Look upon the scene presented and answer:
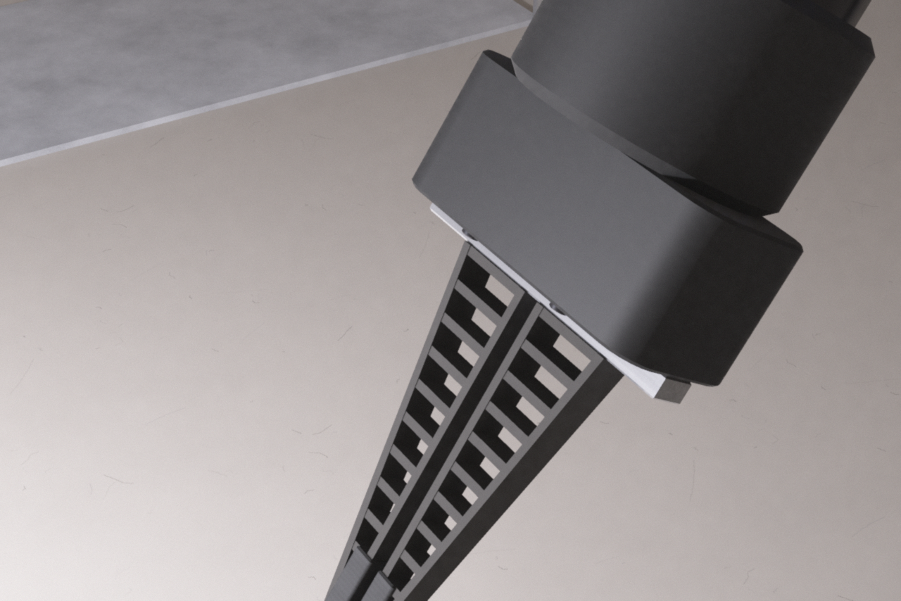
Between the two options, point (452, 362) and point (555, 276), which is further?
point (452, 362)

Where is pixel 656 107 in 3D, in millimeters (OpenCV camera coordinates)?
(42, -40, 335)

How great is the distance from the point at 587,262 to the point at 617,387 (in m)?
0.691

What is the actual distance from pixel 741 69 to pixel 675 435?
679 mm

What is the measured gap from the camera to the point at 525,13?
147.8 cm

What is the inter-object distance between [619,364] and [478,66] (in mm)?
80

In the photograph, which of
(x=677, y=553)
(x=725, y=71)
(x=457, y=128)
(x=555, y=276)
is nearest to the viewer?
(x=725, y=71)

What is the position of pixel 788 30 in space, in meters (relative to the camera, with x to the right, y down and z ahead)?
(0.069, -0.055, 0.331)

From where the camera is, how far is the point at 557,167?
0.360m

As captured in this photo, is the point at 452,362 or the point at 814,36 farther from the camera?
the point at 452,362

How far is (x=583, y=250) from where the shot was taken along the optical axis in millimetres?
350

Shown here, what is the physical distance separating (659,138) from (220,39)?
1.132 metres

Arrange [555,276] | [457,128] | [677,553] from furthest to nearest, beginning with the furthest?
[677,553], [457,128], [555,276]

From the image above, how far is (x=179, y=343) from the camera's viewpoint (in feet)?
3.492

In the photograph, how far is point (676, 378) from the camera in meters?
0.351

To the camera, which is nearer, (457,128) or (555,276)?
(555,276)

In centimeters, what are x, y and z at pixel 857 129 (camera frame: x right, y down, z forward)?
(33.1, -13.9, 132.0)

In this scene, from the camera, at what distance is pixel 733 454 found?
38.61 inches

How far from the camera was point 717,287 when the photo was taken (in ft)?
1.119

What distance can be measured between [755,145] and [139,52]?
112.6 cm

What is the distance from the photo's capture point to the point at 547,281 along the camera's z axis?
355 millimetres

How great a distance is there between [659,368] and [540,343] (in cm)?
4.4

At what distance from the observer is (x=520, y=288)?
1.249 ft
